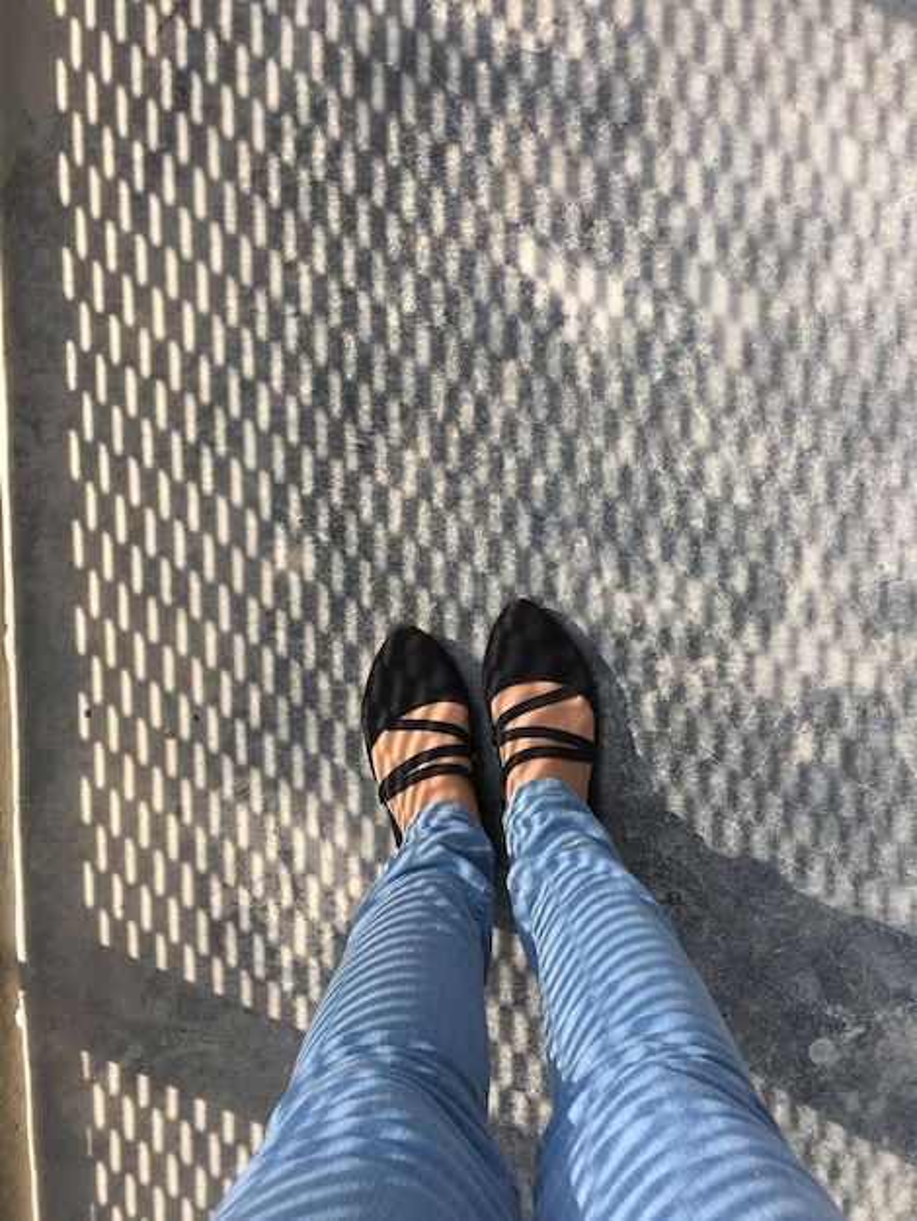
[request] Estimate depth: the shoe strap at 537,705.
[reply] 1.072 metres.
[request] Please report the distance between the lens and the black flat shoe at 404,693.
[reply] 1.077 metres.
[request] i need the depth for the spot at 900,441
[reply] 1.049 metres.
